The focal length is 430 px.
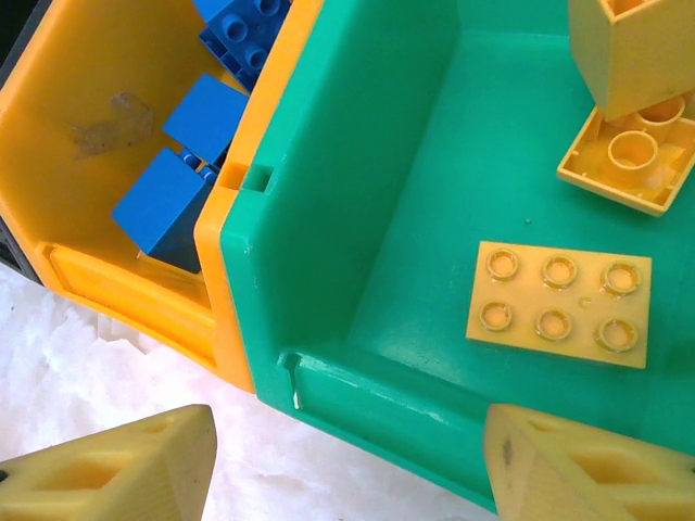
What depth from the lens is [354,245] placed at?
0.145 metres

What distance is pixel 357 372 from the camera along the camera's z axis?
11.8 cm

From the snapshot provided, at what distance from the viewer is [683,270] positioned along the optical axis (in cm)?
13.2

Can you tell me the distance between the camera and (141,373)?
0.652ft

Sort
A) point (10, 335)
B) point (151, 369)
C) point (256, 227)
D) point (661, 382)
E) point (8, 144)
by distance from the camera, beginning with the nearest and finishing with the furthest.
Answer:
point (256, 227) < point (661, 382) < point (8, 144) < point (151, 369) < point (10, 335)

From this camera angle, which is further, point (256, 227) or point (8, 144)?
point (8, 144)

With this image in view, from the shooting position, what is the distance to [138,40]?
0.601 ft

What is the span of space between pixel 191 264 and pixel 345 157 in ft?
0.330

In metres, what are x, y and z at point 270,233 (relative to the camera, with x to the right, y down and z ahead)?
(-0.018, -0.007, 0.100)

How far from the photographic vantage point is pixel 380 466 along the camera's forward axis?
151 millimetres

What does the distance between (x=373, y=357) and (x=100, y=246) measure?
0.437ft

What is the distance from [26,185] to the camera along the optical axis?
163 mm

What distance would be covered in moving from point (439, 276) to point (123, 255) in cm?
13.7

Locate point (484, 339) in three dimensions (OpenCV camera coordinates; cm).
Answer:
(4.2, 2.2, 12.9)

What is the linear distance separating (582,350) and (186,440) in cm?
10.5

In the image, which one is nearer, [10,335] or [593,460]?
[593,460]

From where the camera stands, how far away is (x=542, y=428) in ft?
0.259

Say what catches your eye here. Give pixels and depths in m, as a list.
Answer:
- green bin [326,217]: 0.122 m
- yellow brick [630,98]: 0.119 m
- flat yellow plate [559,305]: 0.125 m
